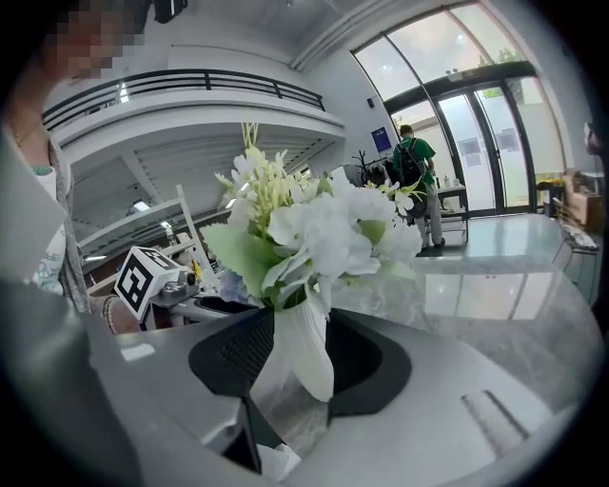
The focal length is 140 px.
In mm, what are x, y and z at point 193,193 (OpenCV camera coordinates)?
(-3008, -1251, 3352)

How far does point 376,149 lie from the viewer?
97.97 inches

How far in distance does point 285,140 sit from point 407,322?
3484 millimetres

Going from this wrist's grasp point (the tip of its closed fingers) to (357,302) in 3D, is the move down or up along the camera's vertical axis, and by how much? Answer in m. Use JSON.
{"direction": "down", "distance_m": 0.152}

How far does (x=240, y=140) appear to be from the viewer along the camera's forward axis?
2.140 meters

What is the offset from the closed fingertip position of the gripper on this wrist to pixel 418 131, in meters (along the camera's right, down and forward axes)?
(2.257, -2.123, 1.828)

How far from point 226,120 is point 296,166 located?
311.2 cm

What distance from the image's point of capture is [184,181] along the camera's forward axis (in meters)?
2.506

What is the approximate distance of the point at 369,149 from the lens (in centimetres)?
258.6

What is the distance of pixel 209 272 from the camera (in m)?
1.295

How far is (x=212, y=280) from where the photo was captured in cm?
132.7

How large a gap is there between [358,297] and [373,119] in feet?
11.254

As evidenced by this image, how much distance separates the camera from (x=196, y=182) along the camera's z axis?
2859mm

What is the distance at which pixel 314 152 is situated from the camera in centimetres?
351.2

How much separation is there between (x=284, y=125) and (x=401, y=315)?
248.6 cm

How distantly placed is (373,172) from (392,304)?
278.8cm

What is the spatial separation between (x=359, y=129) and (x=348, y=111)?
51.6cm

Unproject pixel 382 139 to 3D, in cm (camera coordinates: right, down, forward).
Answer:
(160.0, -198.3, 231.8)

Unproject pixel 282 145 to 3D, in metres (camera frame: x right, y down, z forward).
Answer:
(-0.449, -2.126, 2.919)

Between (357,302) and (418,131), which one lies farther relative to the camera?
(418,131)

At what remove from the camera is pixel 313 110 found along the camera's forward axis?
210.2 cm
